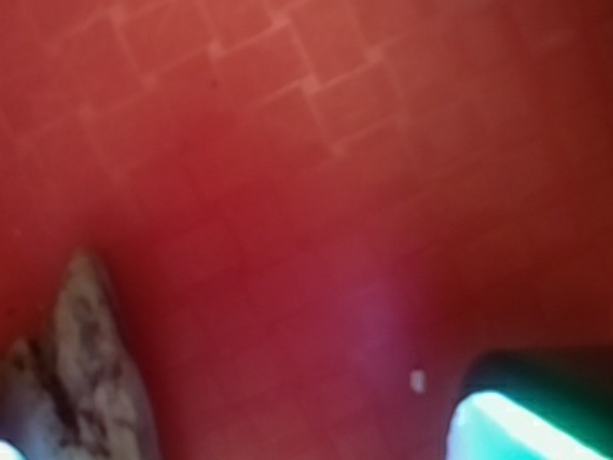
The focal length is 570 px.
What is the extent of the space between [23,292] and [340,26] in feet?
0.183

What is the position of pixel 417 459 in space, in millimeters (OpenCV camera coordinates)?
(17, 35, 88)

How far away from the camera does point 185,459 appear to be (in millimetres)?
82

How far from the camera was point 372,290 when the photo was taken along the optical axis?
0.082 metres

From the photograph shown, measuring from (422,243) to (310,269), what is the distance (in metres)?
0.016

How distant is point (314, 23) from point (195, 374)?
1.99 inches

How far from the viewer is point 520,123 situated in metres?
0.080

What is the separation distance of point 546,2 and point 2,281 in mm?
83

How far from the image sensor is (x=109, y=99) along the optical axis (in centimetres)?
7.2

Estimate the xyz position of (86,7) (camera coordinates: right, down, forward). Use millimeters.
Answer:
(-28, -28, 69)

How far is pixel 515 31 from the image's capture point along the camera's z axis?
7.8 cm

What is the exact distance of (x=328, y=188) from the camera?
78 millimetres

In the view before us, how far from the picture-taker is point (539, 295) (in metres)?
0.085

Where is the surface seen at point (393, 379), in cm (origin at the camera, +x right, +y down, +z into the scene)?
(1.3, 2.2, 8.4)

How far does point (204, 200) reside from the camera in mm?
76

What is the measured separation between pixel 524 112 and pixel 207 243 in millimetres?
47

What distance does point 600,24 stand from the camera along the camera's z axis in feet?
0.261

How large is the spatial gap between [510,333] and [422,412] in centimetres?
1.7
